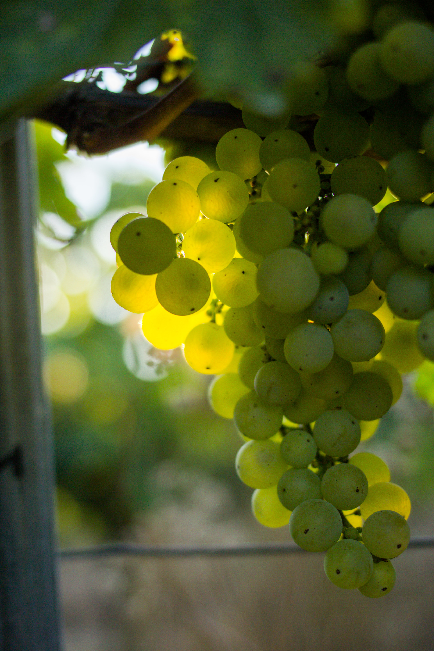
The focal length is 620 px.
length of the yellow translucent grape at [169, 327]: 2 cm
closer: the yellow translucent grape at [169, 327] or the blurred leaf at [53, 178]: The yellow translucent grape
